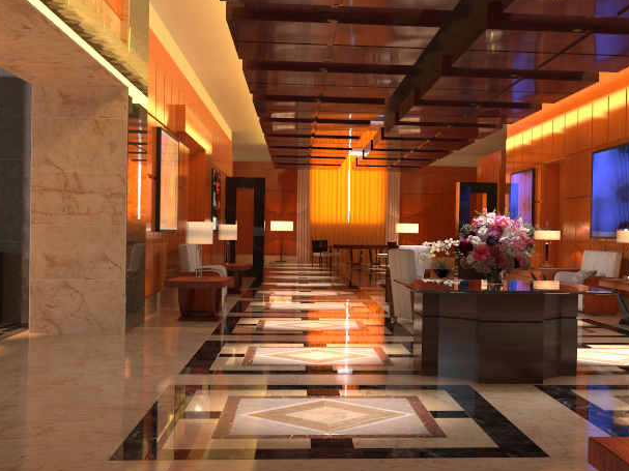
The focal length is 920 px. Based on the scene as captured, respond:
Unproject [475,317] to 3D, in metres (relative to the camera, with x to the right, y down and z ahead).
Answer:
(1.28, 0.66, 7.27)

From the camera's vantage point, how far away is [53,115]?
34.0 feet

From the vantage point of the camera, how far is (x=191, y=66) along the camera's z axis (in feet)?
56.5

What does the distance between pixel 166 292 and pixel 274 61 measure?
170 inches

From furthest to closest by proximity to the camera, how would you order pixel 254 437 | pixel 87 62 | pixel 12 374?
pixel 87 62 → pixel 12 374 → pixel 254 437

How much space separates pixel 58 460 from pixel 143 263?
6.91 meters

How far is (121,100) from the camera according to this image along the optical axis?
10391 millimetres

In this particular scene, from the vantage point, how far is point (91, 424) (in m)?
5.59

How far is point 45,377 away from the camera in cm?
736

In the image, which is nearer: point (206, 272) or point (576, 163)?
point (206, 272)

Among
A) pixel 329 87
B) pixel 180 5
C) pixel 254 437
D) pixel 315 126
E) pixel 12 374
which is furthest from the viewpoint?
pixel 315 126

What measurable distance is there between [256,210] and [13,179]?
11.9 m

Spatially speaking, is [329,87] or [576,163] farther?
[576,163]

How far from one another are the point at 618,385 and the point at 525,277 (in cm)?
1288

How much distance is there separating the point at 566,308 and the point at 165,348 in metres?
3.95

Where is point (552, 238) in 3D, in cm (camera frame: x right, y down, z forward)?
(412, 5, 1564)

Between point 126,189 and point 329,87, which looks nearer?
point 126,189

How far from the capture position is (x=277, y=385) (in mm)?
7011

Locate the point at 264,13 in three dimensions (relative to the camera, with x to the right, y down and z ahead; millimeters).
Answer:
(-492, -2220, 9272)

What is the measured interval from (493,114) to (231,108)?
28.7 ft

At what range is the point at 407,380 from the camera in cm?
728

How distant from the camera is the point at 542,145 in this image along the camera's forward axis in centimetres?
1841

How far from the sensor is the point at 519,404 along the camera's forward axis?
6282mm
